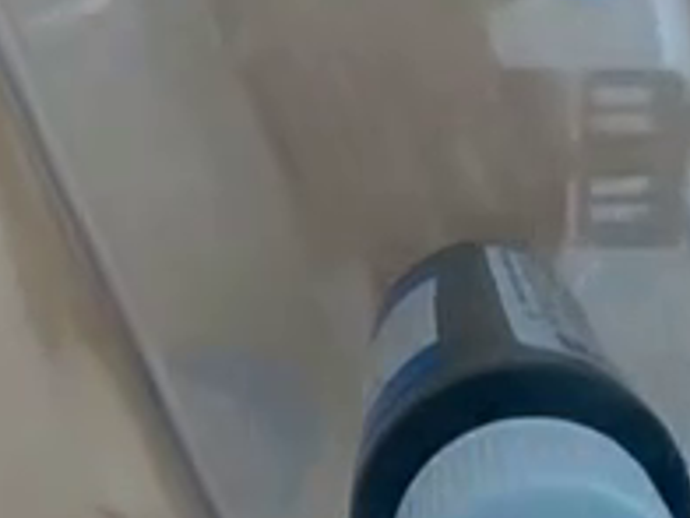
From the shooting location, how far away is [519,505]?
90 mm

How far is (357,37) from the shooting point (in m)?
0.177

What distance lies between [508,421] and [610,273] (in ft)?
0.294

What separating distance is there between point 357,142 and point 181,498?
0.068m

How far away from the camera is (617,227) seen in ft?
0.600

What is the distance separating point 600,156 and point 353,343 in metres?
0.050

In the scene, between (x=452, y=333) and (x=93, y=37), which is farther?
(x=93, y=37)

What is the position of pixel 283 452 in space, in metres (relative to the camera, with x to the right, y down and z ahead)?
(-0.010, 0.033, 0.193)

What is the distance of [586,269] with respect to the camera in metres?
0.185

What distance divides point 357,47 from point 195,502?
3.20 inches

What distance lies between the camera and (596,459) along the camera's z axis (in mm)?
94

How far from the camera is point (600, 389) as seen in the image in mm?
106

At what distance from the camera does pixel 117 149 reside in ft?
0.595

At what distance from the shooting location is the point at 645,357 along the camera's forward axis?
0.188 m

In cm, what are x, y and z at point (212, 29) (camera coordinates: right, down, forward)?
(-1.9, -3.4, 17.7)

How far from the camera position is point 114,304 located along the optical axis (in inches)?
7.37

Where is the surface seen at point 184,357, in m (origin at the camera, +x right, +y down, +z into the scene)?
(-0.026, 0.017, 0.189)

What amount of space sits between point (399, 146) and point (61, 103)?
5.2 centimetres

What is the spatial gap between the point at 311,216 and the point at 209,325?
0.025 m

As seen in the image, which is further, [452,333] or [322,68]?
[322,68]
